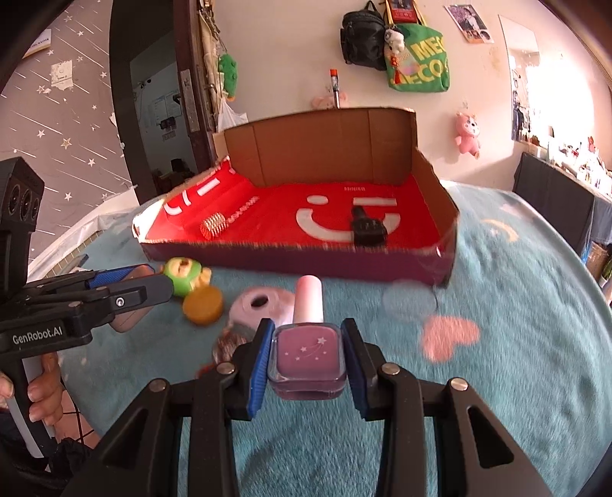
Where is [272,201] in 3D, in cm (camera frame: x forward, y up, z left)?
(36.7, 10.4, 5.5)

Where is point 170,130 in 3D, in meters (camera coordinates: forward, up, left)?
(3.281, 2.497, 2.516)

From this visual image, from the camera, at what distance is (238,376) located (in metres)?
0.072

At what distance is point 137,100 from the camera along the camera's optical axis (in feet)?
9.591

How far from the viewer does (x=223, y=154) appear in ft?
1.328

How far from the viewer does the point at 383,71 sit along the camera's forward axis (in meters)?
0.839

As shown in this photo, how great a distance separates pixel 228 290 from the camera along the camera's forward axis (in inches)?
8.26

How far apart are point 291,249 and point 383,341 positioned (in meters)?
0.097

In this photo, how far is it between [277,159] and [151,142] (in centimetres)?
490.3

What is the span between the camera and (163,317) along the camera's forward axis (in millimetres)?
189

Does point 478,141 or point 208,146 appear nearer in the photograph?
point 208,146

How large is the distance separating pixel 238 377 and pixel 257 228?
242 mm

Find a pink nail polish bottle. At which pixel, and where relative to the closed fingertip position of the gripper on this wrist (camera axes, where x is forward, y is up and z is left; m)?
(307, 350), offset (-0.032, 0.000, 0.001)

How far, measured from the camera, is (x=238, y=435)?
10.4cm

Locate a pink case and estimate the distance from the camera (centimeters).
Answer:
(264,306), 15.8 centimeters

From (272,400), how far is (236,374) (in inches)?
2.67

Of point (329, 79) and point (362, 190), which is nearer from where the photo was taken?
point (362, 190)

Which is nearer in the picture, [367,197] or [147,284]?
[147,284]

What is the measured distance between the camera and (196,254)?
0.229 metres

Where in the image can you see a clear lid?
(409, 300)
